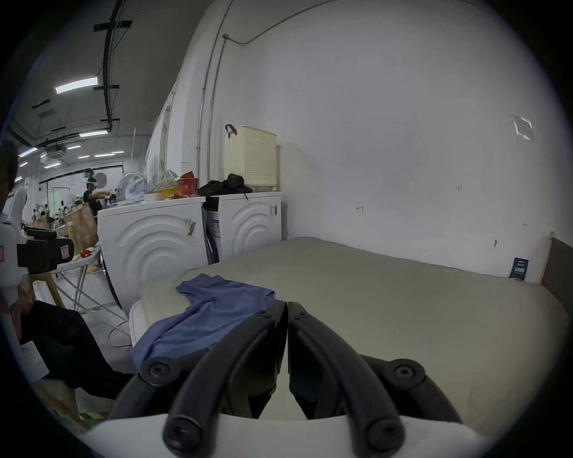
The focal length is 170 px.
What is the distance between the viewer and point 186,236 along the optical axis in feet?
2.51

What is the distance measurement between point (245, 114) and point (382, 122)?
1.44 metres

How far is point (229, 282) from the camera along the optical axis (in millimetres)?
615

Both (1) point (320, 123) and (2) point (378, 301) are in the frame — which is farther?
(1) point (320, 123)

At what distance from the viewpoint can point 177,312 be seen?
41.9 centimetres

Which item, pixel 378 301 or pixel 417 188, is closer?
pixel 378 301

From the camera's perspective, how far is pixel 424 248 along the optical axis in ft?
2.63

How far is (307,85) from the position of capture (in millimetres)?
1087

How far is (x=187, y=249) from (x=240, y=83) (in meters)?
2.05

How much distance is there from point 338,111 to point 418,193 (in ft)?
2.57

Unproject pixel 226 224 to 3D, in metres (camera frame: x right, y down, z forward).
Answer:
(-0.354, -0.031, 0.947)

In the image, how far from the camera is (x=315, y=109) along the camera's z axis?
1.10 metres

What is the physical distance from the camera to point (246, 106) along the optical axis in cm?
155.4

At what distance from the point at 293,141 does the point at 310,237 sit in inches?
31.69

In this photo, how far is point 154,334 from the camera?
30.4 cm

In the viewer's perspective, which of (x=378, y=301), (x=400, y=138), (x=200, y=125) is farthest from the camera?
(x=200, y=125)

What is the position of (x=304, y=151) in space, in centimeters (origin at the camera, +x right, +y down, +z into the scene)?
(13.8, -61.2, 124.6)

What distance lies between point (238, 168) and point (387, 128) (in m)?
1.04

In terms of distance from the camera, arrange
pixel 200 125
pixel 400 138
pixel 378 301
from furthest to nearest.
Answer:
1. pixel 200 125
2. pixel 400 138
3. pixel 378 301

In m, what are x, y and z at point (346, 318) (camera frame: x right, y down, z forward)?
(0.175, 0.260, 0.432)

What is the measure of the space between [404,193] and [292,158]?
89.6cm

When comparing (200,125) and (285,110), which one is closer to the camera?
(285,110)

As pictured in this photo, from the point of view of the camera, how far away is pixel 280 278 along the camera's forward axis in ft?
2.23
